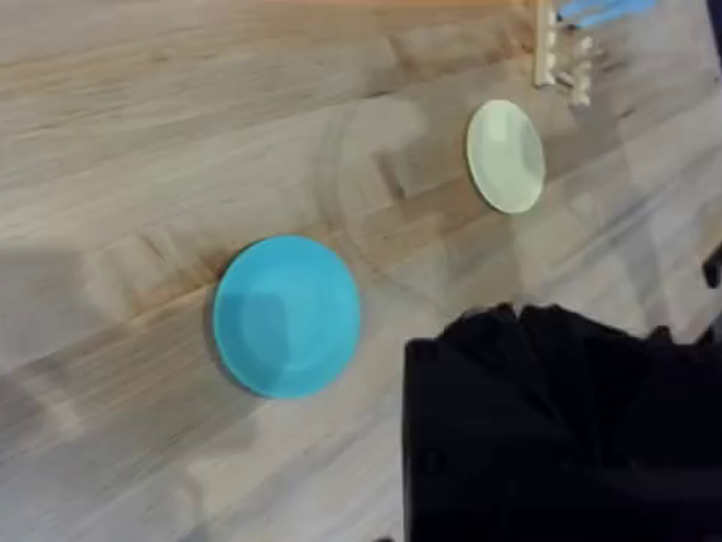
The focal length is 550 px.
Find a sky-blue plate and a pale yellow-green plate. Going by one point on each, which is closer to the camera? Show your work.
Sky-blue plate: pixel (286, 294), depth: about 39.3 cm
Pale yellow-green plate: pixel (504, 145), depth: about 55.1 cm
Depths: 39.3 < 55.1
Closer to the camera: sky-blue plate
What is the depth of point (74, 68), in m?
0.324
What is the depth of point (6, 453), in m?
0.290
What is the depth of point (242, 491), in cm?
36.7
